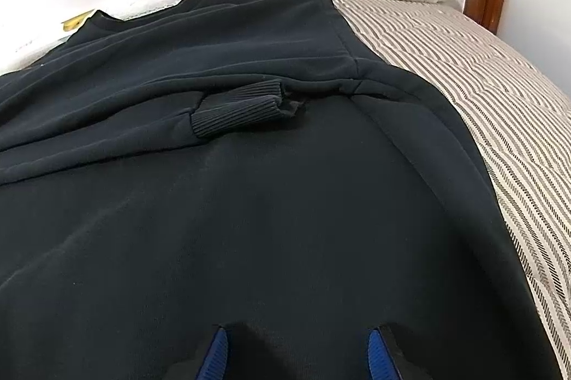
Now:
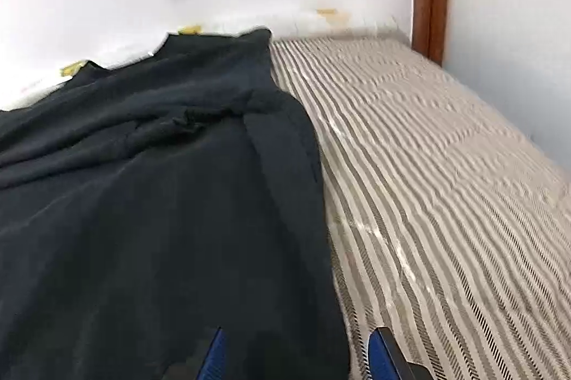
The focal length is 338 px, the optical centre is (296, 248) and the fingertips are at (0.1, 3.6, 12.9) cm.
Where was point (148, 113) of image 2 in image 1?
[213, 83]
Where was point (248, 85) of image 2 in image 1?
[349, 55]
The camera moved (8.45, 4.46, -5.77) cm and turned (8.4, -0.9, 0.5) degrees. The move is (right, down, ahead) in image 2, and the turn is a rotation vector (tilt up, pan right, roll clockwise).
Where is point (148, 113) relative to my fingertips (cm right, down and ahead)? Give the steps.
Match in image 1: (213, 83)
Lens distortion: too large to triangulate
Depth by eye ~ 26.5 cm
Right of the camera ~ -13.3 cm
Down from the camera ~ -12.2 cm
Offset = (right, down, depth) - fingertips = (-13.3, -12.2, 26.5) - (0.1, 3.6, 12.9) = (-13.4, -15.8, 13.6) cm
If I closed now, would that point be between the fingertips? no
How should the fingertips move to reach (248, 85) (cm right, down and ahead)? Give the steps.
Match in image 1: (349, 55)
Lens distortion: too large to triangulate
Depth by eye ~ 27.7 cm
Right of the camera ~ -4.3 cm
Down from the camera ~ -14.7 cm
Offset = (right, down, depth) - fingertips = (-4.3, -14.7, 27.7) - (0.1, 3.6, 12.9) = (-4.4, -18.3, 14.8) cm
If I closed now, would that point be between the fingertips? no
